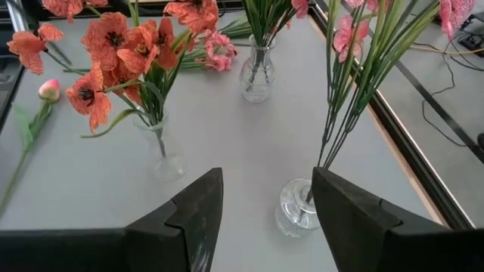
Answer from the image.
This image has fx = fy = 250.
[request] End effector frame, image vertical: up or down toward the red flower at (x=104, y=38)?
[reply] up
[request] Sideways adjustment for the red flower at (x=104, y=38)? Measure in millimeters.
[reply] 124 to the left
[request] what's the forward distance to the red flower at (x=104, y=38) from the fingertips along the tool axis
Measure in millimeters. Just the number.
[reply] 119
